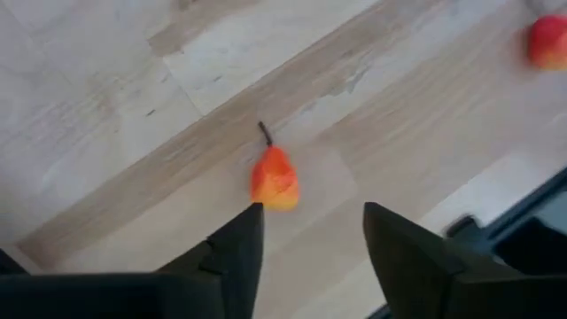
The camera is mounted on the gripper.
What is the Euclidean distance from the gripper fingertips to the small orange-red stemmed toy fruit @ (275, 190) in mm? Format: JSON
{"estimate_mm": 53}

